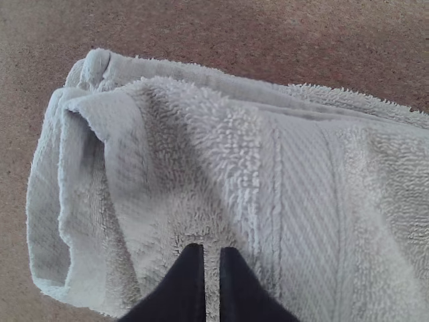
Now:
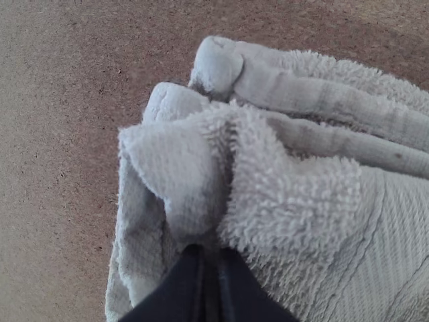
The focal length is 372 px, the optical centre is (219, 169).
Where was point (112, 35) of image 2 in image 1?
[25, 26]
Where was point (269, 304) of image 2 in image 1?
on the gripper
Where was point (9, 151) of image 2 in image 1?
out of view
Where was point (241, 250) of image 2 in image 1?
moved
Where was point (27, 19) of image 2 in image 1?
out of view
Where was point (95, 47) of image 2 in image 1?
[14, 35]
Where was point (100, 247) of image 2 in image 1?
[9, 172]
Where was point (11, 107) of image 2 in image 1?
out of view
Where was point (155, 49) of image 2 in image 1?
[49, 35]
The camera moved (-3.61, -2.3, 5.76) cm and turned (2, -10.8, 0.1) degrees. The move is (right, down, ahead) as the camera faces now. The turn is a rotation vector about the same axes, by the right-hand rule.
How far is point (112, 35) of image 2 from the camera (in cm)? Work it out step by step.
In image 1: (25, 26)
Lens distortion: too large to triangulate
Depth ~ 13.5 cm
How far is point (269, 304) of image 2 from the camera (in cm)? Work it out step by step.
In image 1: it moves with the camera, so can't triangulate
Depth ~ 5.8 cm
